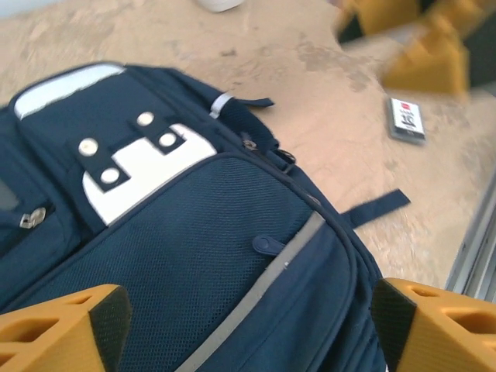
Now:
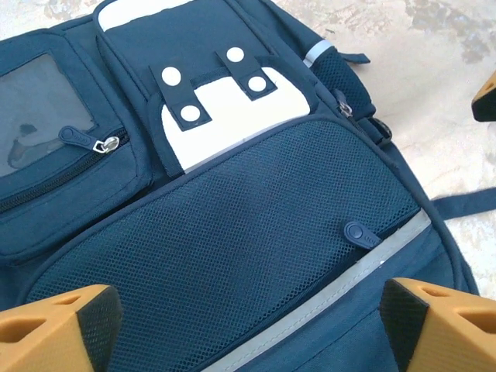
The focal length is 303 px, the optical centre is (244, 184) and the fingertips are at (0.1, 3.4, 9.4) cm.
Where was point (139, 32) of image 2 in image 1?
[55, 114]
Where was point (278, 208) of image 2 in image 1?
[194, 239]
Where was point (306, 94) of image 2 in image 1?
[211, 140]
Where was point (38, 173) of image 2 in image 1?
out of view
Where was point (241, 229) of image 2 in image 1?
[163, 264]
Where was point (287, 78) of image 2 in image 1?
[194, 130]
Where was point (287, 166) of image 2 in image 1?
[198, 201]
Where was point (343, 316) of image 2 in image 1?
[262, 319]
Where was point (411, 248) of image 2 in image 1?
[311, 246]
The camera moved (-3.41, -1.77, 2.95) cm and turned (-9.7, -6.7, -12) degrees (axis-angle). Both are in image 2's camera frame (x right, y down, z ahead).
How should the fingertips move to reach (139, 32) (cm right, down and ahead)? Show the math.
In image 1: (55, 114)
Lens distortion: small
Without the rotation = (55, 114) rotated by (9.7, 6.7, 12) degrees = (114, 29)
Shift in x = 114 - 139 = -25 px
Pixels from centre = 114 - 244 = -130 px
Depth = (focal length * move right - pixels from centre * move ahead) / shift = (303 * (-3.41) - (-130) * 2.95) / (-25) = (-1033.23 - (-383.5)) / (-25) = -649.73 / (-25) = 26.0 cm
Right of the camera ~ -9.2 cm
Down from the camera ~ -13.1 cm
From the fingertips = (right, down, depth) - fingertips = (-9.2, -13.1, 26.0) - (0.1, 3.4, 9.4) = (-9.3, -16.5, 16.6) cm
Between the fingers? no
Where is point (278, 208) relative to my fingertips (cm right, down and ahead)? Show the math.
In image 1: (194, 239)
Lens distortion: small
Without the rotation = (194, 239) rotated by (9.7, 6.7, 12) degrees = (225, 179)
Shift in x = 225 - 278 = -53 px
Pixels from centre = 225 - 244 = -19 px
Depth = (focal length * move right - pixels from centre * move ahead) / shift = (303 * (-3.41) - (-19) * 2.95) / (-53) = (-1033.23 - (-56.05)) / (-53) = -977.18 / (-53) = 18.4 cm
Right of the camera = (x - centre x) * depth / focal length = (278 - 244) * 18.4 / 303 = 2.1 cm
Down from the camera = (y - centre y) * depth / focal length = (208 - 184) * 18.4 / 303 = 1.5 cm
From the fingertips = (right, down, depth) - fingertips = (2.1, 1.5, 18.4) - (0.1, 3.4, 9.4) = (2.0, -1.9, 9.0) cm
Between the fingers? no
